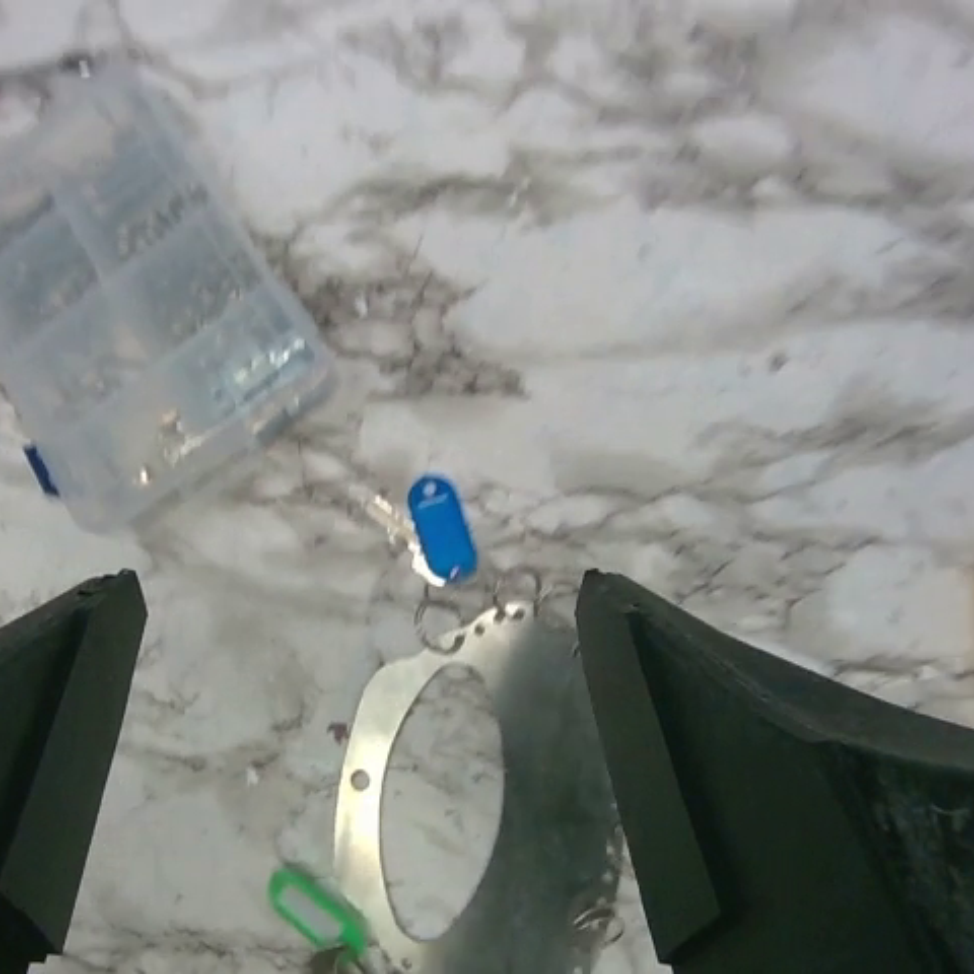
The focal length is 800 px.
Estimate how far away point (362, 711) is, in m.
0.349
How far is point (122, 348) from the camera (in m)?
0.364
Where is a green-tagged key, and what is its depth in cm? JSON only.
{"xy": [309, 908], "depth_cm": 34.1}
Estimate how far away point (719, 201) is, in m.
0.348
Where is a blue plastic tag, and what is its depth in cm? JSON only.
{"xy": [435, 508], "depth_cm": 35.3}
